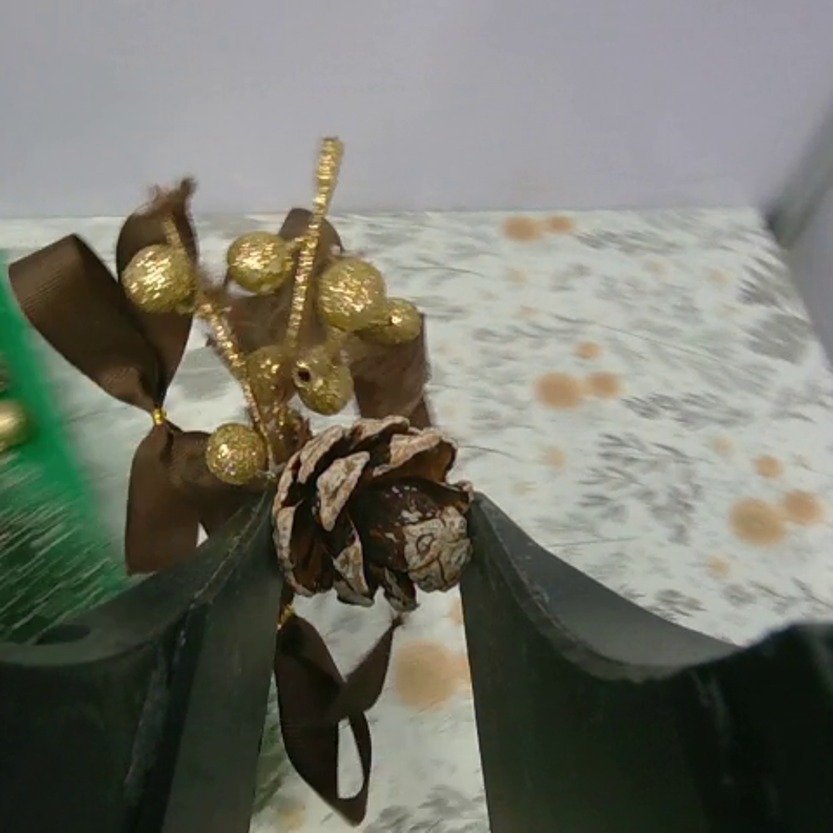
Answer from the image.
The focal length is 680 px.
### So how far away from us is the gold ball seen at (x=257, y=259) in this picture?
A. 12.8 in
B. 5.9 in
B

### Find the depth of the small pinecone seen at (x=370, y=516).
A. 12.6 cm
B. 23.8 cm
A

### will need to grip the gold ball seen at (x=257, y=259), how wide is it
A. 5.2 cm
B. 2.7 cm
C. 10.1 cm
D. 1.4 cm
D

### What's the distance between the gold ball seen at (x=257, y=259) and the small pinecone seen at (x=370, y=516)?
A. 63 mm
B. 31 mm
A

